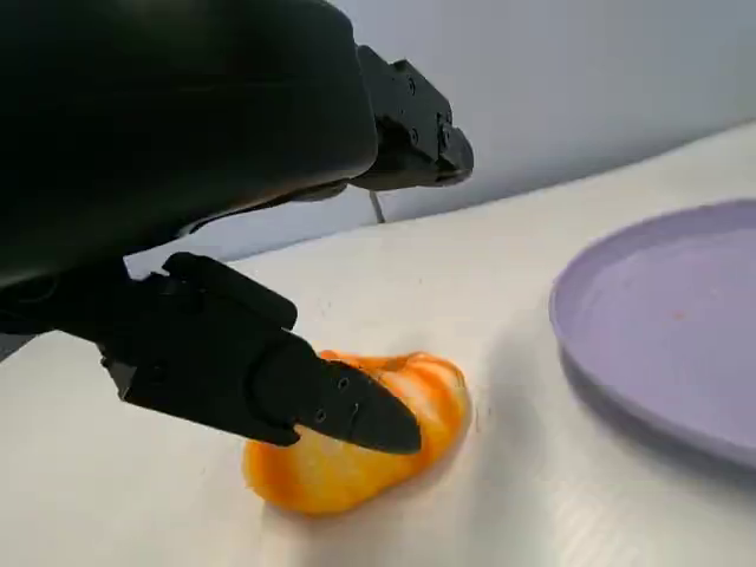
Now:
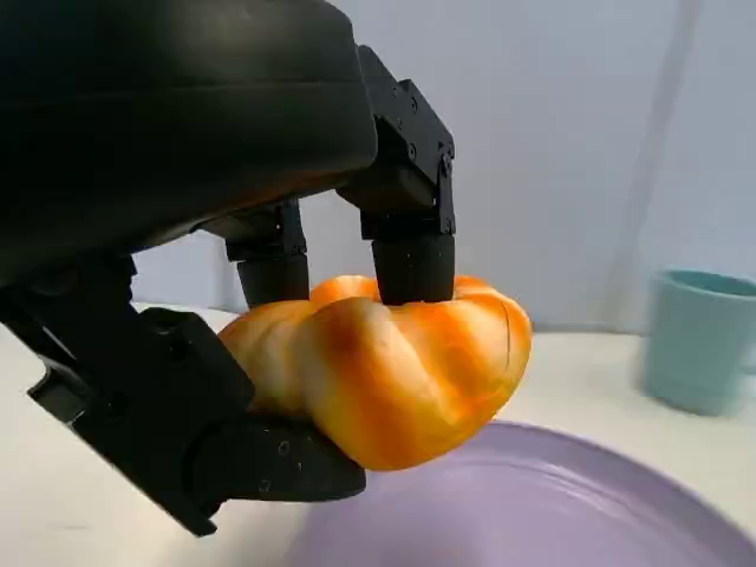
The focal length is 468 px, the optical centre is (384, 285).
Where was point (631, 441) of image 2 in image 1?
out of view
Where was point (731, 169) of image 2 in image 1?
out of view
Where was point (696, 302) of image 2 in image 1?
out of view
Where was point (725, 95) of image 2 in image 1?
out of view
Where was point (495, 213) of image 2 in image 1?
[623, 40]
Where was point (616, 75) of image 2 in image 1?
out of view
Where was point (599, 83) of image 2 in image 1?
out of view
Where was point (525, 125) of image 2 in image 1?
out of view
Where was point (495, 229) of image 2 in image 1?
[627, 57]
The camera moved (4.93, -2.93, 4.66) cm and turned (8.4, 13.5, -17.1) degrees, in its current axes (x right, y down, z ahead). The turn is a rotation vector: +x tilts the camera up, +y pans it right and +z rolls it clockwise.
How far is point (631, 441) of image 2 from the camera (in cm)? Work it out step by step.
Match in image 1: out of view, so can't triangulate
Depth: about 29.2 cm
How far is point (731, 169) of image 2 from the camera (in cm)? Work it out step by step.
Match in image 1: out of view, so can't triangulate
Depth: about 37.8 cm
